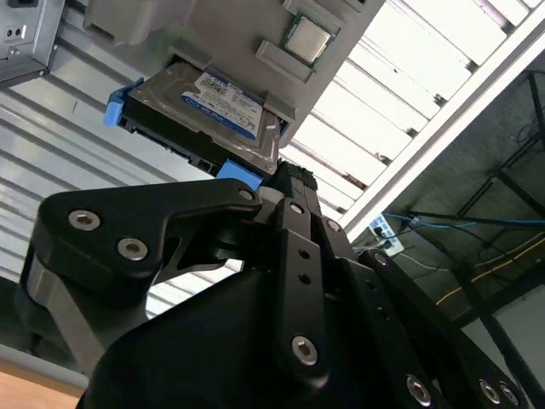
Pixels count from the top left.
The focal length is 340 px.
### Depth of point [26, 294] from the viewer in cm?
8.0 cm

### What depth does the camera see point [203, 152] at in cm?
21.3 cm

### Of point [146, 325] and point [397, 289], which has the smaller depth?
point [146, 325]

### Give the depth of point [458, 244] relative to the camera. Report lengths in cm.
141.7 cm

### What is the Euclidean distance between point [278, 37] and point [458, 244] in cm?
139.8 cm

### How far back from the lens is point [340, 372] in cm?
7.1 cm

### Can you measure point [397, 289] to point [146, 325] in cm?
7.5 cm

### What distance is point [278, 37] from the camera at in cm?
30.8 cm

